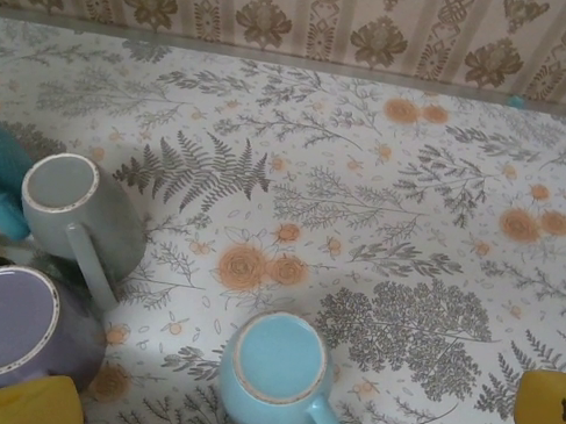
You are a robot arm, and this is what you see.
Prompt: Which would the camera see as farther away: the pale blue mug at <272, 372> or the point at <206, 265>?
a: the point at <206, 265>
b: the pale blue mug at <272, 372>
Response: a: the point at <206, 265>

Prompt: I want to know how far the point at <359, 34> is from the camera.
a: 1827 mm
b: 3339 mm
c: 547 mm
d: 1000 mm
Response: c: 547 mm

Prompt: Depth of the point at <242, 177> from the viewer?
a: 2390 mm
b: 1382 mm
c: 462 mm
d: 799 mm
Response: c: 462 mm

Prompt: Depth estimate for the point at <466, 184>, please.
a: 47 mm
b: 221 mm
c: 477 mm
d: 102 mm
Response: c: 477 mm

Prompt: Give me the depth of the point at <208, 357>.
a: 219 mm
b: 617 mm
c: 367 mm
Response: c: 367 mm

Prompt: What depth would a depth sensor at the camera report for the point at <352, 380>?
a: 205 mm
b: 652 mm
c: 115 mm
d: 365 mm
Response: d: 365 mm

